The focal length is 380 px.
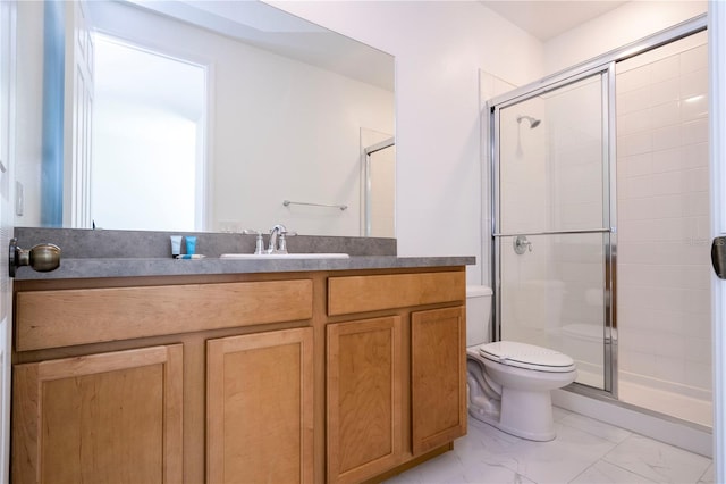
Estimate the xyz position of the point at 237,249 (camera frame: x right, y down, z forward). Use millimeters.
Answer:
(-524, 31, 1589)

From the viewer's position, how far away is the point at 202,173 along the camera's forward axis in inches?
61.4

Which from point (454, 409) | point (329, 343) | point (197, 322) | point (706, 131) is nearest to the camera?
point (197, 322)

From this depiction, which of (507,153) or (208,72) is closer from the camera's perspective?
(208,72)

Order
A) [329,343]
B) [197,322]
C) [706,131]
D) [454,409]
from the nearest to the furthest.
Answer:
[197,322] < [329,343] < [454,409] < [706,131]

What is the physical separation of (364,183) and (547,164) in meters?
1.38

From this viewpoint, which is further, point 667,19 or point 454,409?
point 667,19

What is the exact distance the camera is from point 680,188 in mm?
2408

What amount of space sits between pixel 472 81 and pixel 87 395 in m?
2.60

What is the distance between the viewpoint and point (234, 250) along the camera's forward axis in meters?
1.58

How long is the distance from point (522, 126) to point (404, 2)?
110 cm

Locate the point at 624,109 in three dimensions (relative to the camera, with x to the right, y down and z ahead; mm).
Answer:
(1833, -927, 2666)

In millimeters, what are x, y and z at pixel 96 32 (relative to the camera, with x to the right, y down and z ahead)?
(-955, -751, 1365)

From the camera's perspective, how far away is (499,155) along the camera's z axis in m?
2.62

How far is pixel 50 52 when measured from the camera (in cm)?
126

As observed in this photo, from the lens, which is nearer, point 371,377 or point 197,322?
point 197,322

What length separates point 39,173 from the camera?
1223 mm

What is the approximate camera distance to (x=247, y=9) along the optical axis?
1.66m

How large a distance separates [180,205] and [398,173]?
1141 mm

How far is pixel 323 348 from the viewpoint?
1.22 metres

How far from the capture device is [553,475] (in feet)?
5.00

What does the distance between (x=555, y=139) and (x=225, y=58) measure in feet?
6.76

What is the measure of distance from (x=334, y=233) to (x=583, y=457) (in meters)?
1.50
